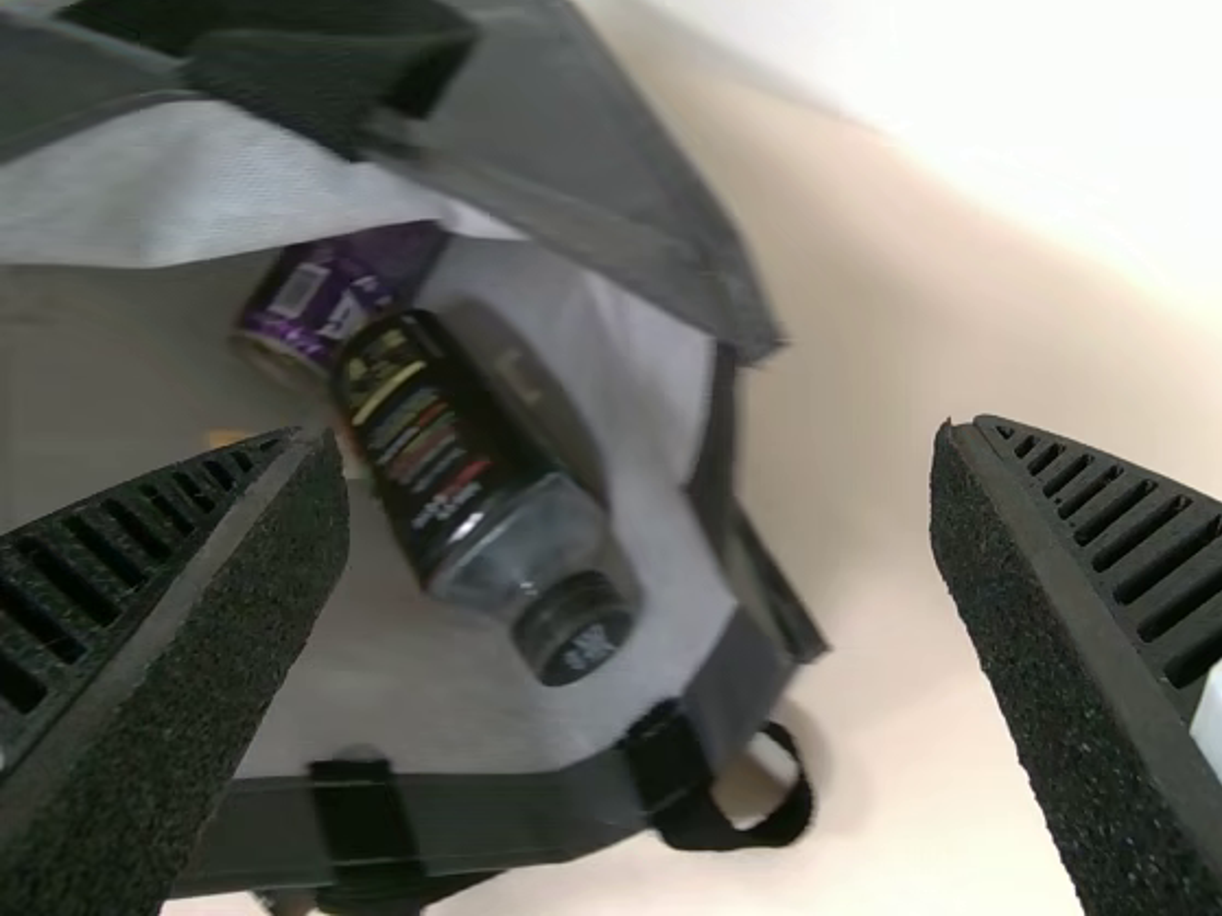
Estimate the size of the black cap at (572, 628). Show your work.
Actual span ~ 3.7 cm
Edges: (527, 663), (619, 593)
Apparent span = sqrt((619 - 527)**2 + (663 - 593)**2) = 116 px
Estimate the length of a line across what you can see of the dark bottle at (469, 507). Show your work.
Actual span ~ 5.9 cm
Edges: (410, 559), (542, 444)
Apparent span = sqrt((542 - 410)**2 + (559 - 444)**2) = 175 px
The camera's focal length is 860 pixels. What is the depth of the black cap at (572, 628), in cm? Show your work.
Depth = focal length * actual span / apparent span = 860 * 3.7 / 116 = 27.4 cm
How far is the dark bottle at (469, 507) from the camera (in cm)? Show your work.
Depth = focal length * actual span / apparent span = 860 * 5.9 / 175 = 29.0 cm
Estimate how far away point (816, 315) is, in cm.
39.7
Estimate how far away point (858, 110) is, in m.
0.45
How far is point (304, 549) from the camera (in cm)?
10.2
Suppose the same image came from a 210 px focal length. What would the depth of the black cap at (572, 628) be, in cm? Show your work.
Depth = focal length * actual span / apparent span = 210 * 3.7 / 116 = 6.7 cm
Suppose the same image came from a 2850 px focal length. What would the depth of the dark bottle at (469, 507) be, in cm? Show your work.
Depth = focal length * actual span / apparent span = 2850 * 5.9 / 175 = 96.1 cm
